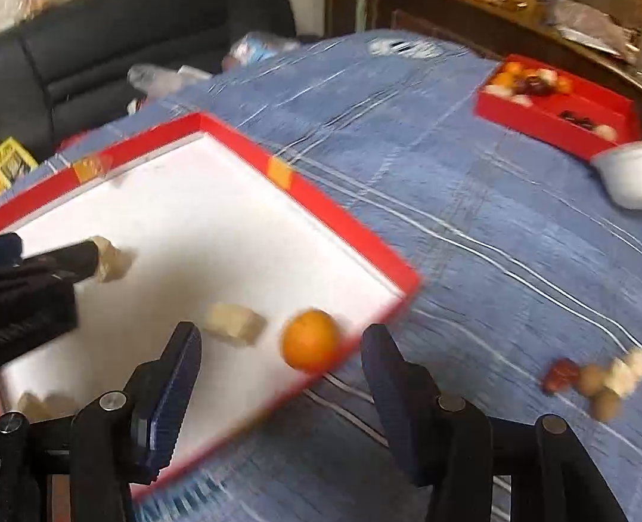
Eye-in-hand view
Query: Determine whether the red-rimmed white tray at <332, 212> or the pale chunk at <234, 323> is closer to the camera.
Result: The pale chunk.
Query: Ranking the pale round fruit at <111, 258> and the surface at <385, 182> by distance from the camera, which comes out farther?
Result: The surface at <385, 182>.
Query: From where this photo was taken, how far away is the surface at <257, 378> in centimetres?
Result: 18.9 cm.
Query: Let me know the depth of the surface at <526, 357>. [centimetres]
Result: 20.5 cm.
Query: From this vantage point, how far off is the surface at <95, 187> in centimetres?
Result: 28.0 cm.
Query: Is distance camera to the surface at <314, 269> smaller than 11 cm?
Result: No.
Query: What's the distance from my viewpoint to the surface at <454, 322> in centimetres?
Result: 22.0 cm.
